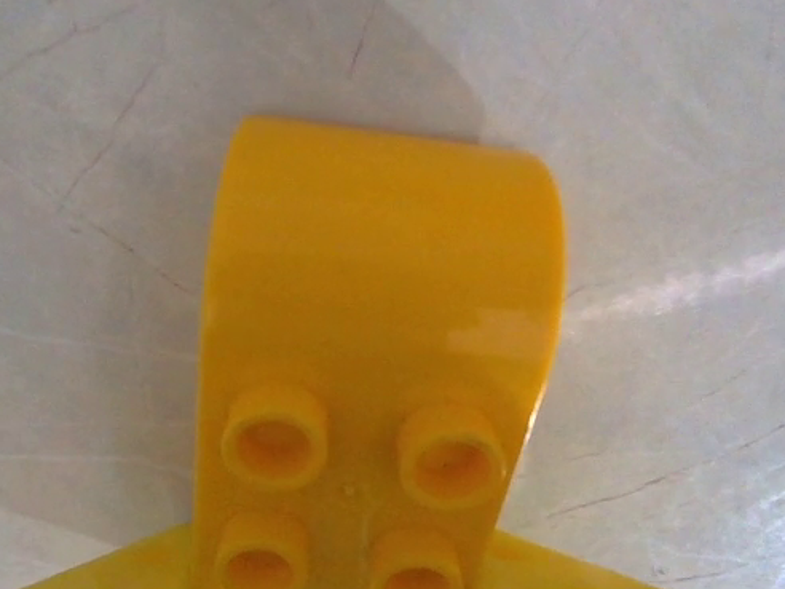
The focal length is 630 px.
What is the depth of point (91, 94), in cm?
6.4
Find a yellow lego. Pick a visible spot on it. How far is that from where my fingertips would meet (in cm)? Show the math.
Where the fingertips would meet: at (328, 558), depth ≈ 9.3 cm
Yellow lego: at (380, 326), depth ≈ 5.5 cm
Ahead = object depth - fingertip depth = 5.5 - 9.3 = -3.8 cm
Right of the fingertips ≈ 0.4 cm
Down from the fingertips ≈ -3.5 cm
Straight-line distance = sqrt(ahead^2 + right^2 + down^2) = sqrt((-3.8)^2 + 0.4^2 + (-3.5)^2) = 5.2 cm
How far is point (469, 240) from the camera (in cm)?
5.5
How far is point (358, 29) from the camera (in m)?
0.061
